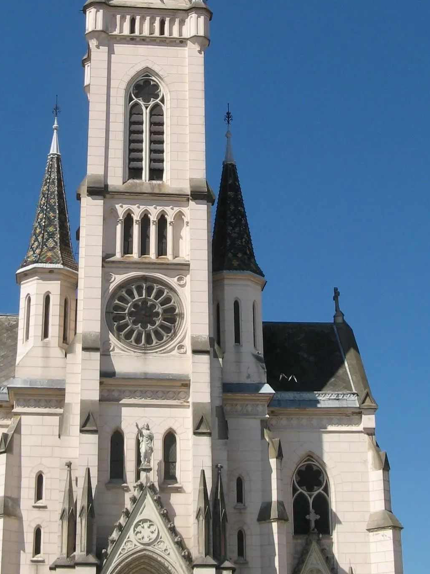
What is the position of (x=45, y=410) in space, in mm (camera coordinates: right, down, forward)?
(-6978, 5080, 46539)

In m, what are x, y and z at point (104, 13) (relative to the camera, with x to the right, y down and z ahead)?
(-5.07, -12.57, 50.98)

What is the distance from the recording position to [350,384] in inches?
1990

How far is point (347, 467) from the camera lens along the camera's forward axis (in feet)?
160

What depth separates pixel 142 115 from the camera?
165ft

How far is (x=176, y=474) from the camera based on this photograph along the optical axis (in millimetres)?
45236

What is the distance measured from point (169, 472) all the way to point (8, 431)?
6.88 metres

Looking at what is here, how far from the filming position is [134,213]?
48456 millimetres

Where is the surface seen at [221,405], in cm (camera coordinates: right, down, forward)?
(26, 486, 4677)

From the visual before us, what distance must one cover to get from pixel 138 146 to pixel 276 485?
624 inches

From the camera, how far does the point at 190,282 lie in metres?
47.8

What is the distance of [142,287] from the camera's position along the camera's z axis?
47.6 m

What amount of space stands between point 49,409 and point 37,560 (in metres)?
5.99

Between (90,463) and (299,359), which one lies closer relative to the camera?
(90,463)

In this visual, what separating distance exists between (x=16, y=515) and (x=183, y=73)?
20764mm

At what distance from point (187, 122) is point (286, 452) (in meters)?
15.1

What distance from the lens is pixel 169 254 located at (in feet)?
158

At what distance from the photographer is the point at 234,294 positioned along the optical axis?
4985 cm

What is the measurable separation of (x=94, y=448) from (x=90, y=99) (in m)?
15.7

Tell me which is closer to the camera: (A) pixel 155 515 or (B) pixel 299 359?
(A) pixel 155 515
